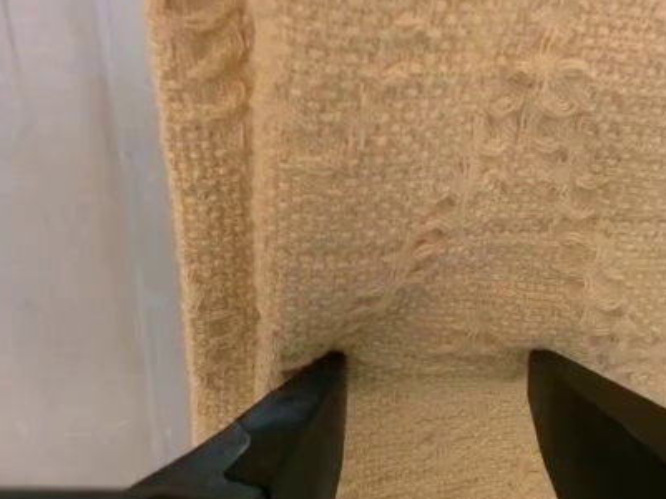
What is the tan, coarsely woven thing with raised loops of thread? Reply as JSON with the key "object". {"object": "piece of woven cloth"}
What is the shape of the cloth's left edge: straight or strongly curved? mostly straight
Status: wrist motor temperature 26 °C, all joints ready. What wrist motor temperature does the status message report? 26 °C
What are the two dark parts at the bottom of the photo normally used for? gripping and holding things
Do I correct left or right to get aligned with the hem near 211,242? To center on the hem near 211,242, the arm must translate left.
